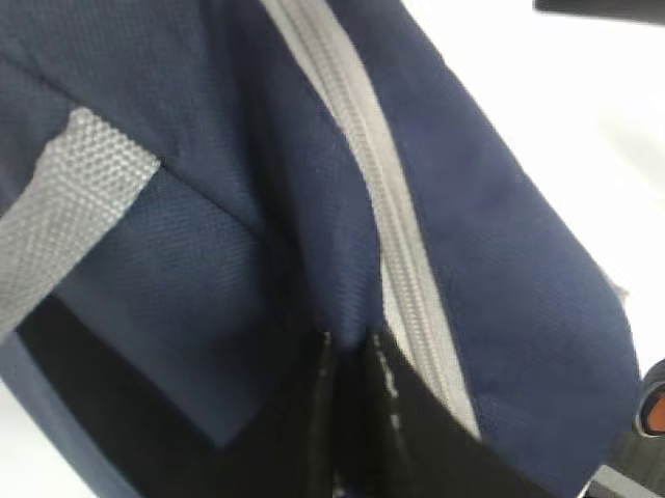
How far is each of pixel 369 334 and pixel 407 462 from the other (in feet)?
0.148

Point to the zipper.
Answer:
[387, 218]

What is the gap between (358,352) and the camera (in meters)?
0.108

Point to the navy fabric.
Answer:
(208, 269)

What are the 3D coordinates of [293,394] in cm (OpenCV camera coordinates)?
(-0.7, 2.8, 8.8)

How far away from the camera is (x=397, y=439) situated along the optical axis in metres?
0.074

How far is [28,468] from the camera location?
293mm

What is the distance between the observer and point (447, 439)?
74mm

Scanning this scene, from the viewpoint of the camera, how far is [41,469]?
295mm

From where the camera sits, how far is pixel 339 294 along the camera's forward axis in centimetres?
10.9

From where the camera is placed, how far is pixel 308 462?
0.228 feet

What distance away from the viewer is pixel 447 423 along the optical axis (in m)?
0.078

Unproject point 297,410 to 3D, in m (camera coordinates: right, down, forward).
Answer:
(-0.006, 0.029, 0.083)
